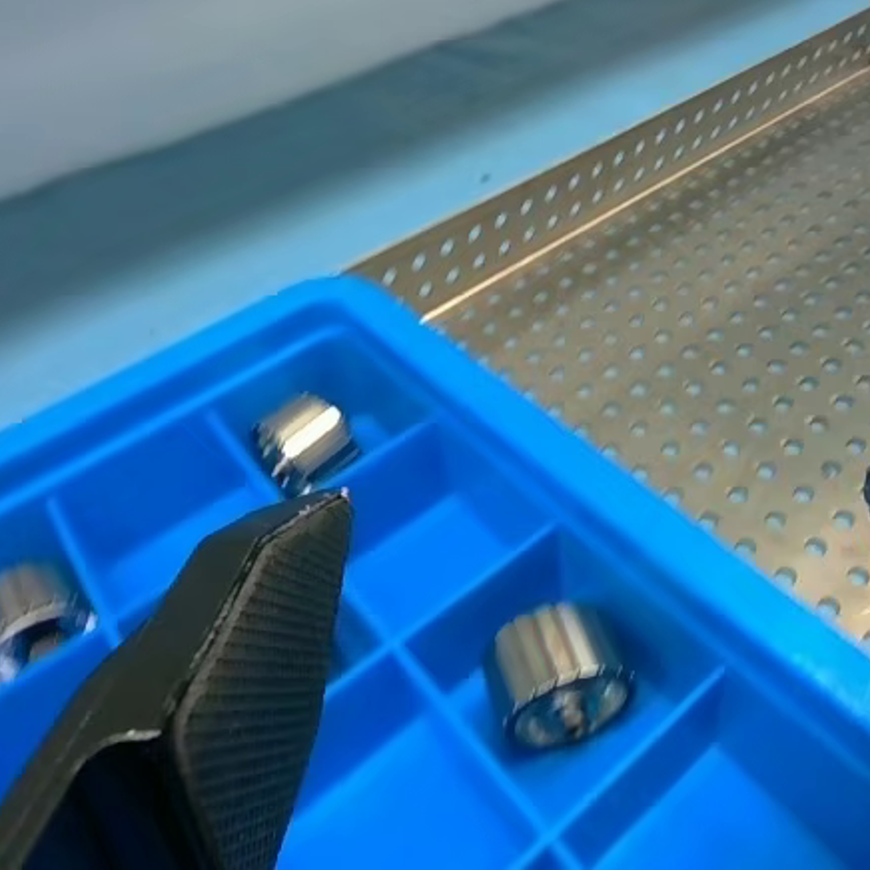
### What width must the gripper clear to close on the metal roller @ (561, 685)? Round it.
Approximately 3 centimetres

